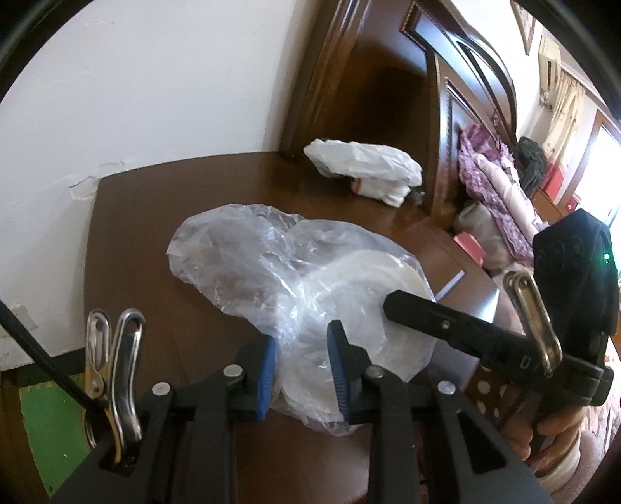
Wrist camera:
what is distance of pixel x=340, y=163 to the camera
Tell me briefly.
About 0.260 m from the camera.
Tell me the distance between pixel x=457, y=271 and pixel x=195, y=327. Tell me briefly.
Estimated: 0.308 m.
Give me the depth of pixel x=148, y=87. Tell me briefly.
0.191 m, roughly.
Between pixel x=295, y=91 and pixel x=299, y=404, what's the distance? Tell me briefly.
Estimated: 0.391 m.
How far back from the lens is pixel x=295, y=91? Answer in a sentence.
The depth is 0.297 m.
how far away is pixel x=457, y=271 from the camera in this shot
Tell me briefly.
Approximately 0.270 m.
Depth reading at pixel x=275, y=104? Tell me briefly.
Roughly 0.313 m from the viewpoint.
Guess how far pixel x=195, y=327 is from the lens. Answer in a sentence.
Its depth is about 0.145 m.
